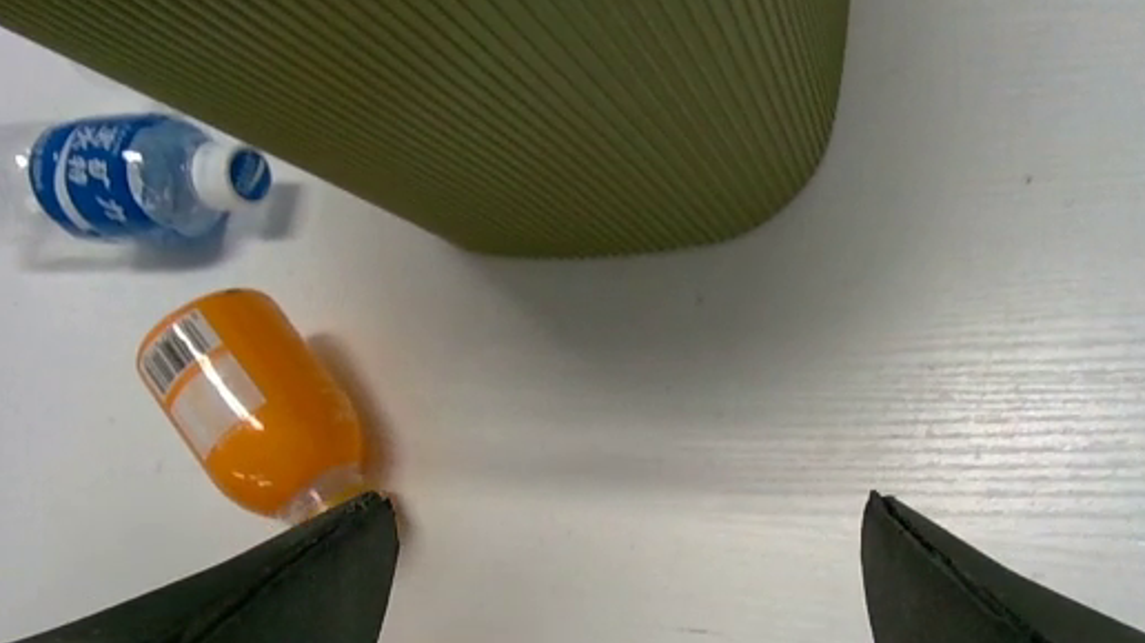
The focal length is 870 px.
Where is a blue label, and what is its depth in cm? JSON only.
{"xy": [78, 169], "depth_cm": 41.0}
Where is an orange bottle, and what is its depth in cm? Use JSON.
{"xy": [260, 413], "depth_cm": 34.3}
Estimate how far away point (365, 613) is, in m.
0.14
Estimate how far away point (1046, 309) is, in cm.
29.4
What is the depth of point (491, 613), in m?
0.35
